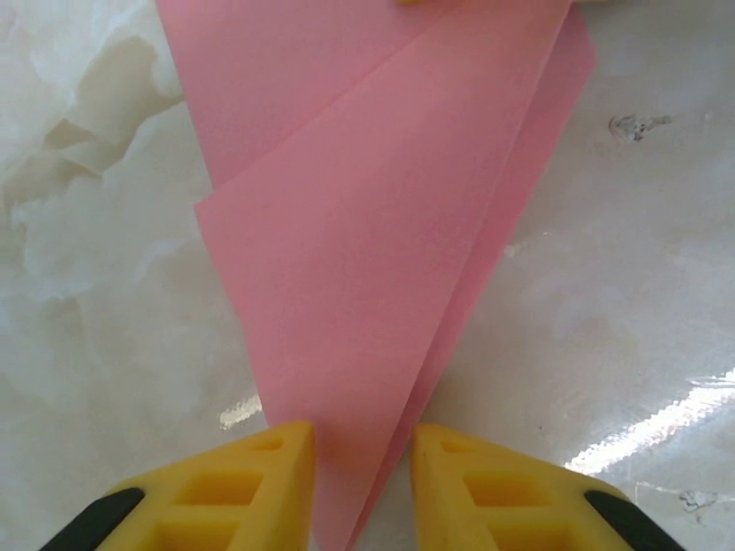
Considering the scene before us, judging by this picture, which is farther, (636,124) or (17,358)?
(17,358)

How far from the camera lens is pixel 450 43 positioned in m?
0.103

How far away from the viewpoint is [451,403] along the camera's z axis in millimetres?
104

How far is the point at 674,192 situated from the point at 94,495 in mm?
161

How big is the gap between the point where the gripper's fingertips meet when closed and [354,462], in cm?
1.5

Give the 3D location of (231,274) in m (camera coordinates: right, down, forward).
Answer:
(-0.032, -0.001, 0.113)

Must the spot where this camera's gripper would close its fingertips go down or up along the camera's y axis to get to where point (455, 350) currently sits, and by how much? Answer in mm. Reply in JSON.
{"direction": "up", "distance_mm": 18}

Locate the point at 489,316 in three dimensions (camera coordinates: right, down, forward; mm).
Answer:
(30, 8, 103)

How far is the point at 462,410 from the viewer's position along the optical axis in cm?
10.4

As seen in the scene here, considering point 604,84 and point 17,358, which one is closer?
point 604,84

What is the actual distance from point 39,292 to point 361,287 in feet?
0.297

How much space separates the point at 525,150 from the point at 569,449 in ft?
0.221

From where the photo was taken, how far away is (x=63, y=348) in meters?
0.122

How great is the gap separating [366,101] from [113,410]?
103 millimetres

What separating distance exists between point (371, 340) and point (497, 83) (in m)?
0.065

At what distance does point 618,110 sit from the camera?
9.9 centimetres

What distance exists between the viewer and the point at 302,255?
10.9cm

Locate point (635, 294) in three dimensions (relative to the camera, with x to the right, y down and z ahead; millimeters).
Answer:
(60, 3, 98)

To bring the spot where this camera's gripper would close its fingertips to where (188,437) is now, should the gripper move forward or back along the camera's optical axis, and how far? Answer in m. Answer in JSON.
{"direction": "forward", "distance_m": 0.022}

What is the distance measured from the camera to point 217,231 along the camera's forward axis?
114 mm

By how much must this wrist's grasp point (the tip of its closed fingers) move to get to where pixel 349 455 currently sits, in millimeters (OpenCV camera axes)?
(-3, 7, 12)

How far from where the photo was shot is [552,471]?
2.74 inches

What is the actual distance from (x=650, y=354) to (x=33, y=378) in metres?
0.156

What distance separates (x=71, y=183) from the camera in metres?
0.122

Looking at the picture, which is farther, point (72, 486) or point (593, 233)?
point (72, 486)
